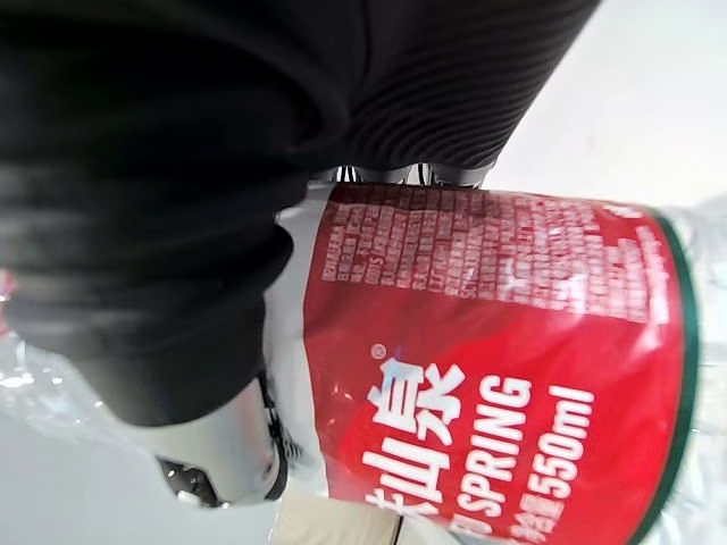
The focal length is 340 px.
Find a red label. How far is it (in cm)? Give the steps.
Location: (489, 342)
Edges: (304, 349), (696, 384)
Apparent span = √((696 − 304)² + (384 − 349)²) = 394 px
Physical span ≈ 7.2 cm
Distance from the camera = focal length × physical span / apparent span = 340 × 7.2 / 394 = 6.2 cm
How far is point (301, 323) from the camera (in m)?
0.073
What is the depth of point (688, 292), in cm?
6.3
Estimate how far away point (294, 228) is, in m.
0.077
